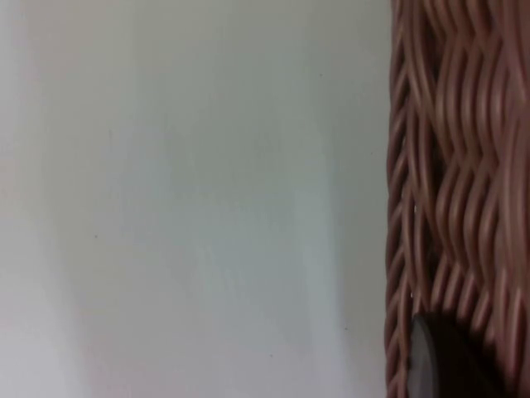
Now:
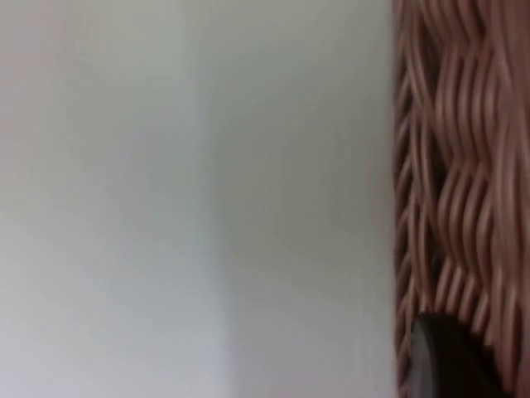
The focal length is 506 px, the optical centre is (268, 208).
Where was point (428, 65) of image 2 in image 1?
moved
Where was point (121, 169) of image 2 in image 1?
out of view
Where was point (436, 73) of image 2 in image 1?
moved
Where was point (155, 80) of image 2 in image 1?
out of view
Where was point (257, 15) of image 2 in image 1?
out of view
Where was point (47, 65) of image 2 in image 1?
out of view
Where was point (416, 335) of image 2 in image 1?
on the gripper
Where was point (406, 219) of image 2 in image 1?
moved
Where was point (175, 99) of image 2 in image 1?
out of view
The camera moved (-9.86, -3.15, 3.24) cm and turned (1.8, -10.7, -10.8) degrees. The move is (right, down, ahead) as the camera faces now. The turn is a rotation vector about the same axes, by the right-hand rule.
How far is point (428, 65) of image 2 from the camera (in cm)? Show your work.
Same point in image 1: it moved, so can't triangulate
Depth by eye: about 13.7 cm
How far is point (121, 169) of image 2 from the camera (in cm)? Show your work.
Same point in image 1: out of view, so can't triangulate
Depth by eye: about 15.1 cm
